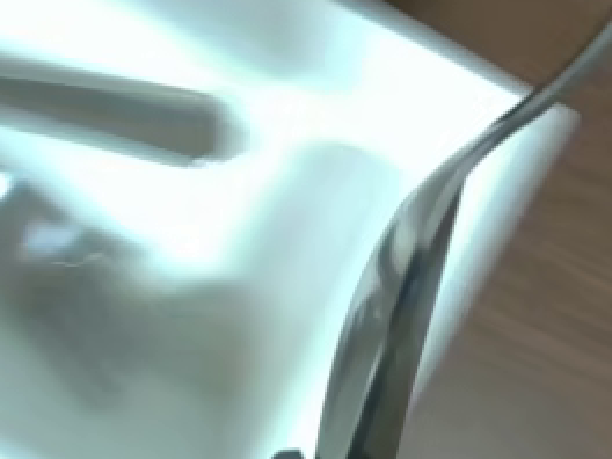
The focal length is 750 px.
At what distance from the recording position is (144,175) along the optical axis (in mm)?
196

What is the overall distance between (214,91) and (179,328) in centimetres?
6.3

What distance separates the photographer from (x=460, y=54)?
196mm

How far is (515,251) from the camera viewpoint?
8.04 inches

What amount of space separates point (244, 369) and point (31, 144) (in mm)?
81

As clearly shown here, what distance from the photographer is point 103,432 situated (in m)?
0.197

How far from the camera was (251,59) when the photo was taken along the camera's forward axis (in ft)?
0.631

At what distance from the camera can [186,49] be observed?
19.2 centimetres

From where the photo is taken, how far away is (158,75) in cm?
19.3

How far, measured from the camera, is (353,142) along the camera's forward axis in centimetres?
19.6

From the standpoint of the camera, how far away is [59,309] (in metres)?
0.200

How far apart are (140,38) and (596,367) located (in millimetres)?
153

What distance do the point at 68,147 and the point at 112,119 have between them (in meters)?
0.013

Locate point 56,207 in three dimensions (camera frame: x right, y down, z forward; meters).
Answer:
(-0.065, -0.006, 0.197)

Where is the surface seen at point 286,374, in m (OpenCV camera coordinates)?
(-0.005, 0.039, 0.204)

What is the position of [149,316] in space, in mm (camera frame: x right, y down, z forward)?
(-42, 23, 202)

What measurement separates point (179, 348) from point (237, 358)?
1.6 cm
